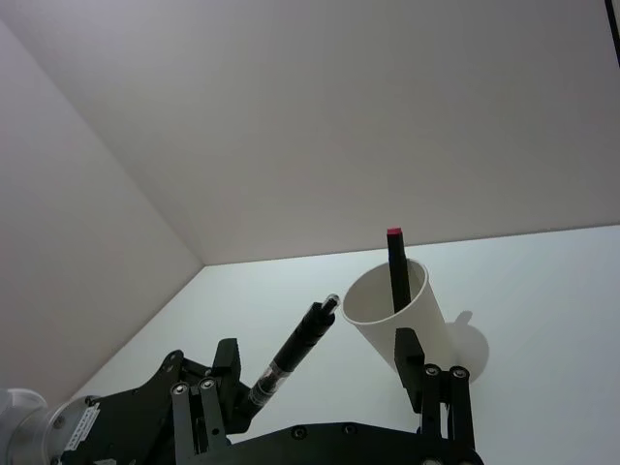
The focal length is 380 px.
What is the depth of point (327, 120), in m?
0.539
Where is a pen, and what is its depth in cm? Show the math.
Pixel: (294, 351)
Edge pixels: (281, 347), (300, 361)
Apparent span = sqrt((300 - 281)^2 + (361 - 347)^2) = 24 px
Physical span ≈ 1.1 cm
Distance = focal length * physical span / apparent span = 380 * 1.1 / 24 = 17.4 cm
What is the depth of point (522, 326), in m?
0.390
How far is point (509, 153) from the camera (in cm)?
43.4
